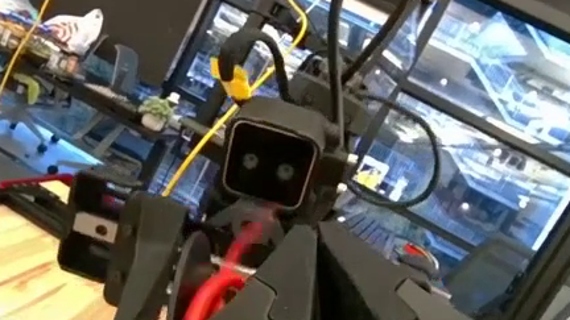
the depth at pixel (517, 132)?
Roughly 330.8cm.
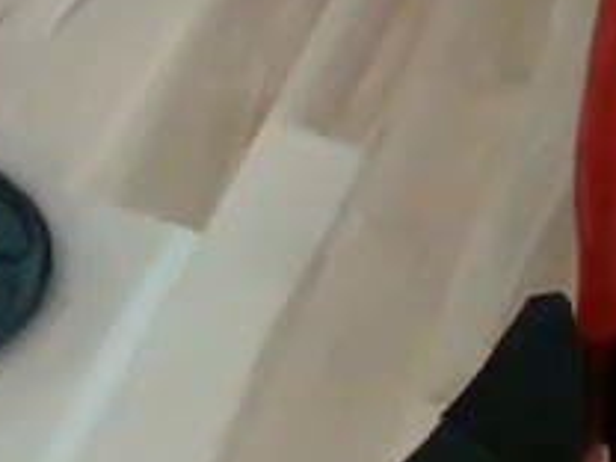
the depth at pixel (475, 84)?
Roughly 36.8cm.
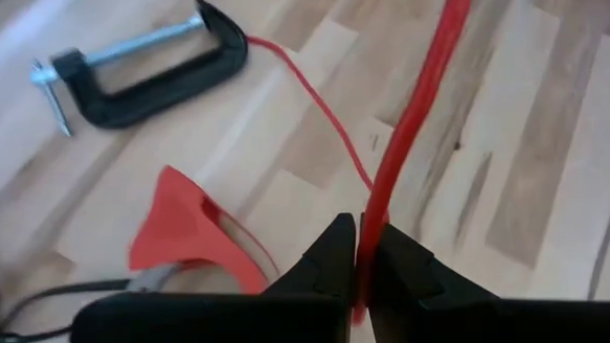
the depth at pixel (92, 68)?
Roughly 29.9cm.
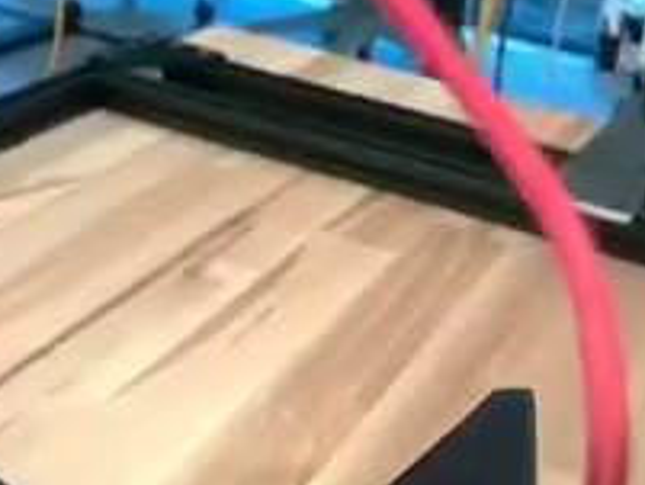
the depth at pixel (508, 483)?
Roughly 7.8cm.
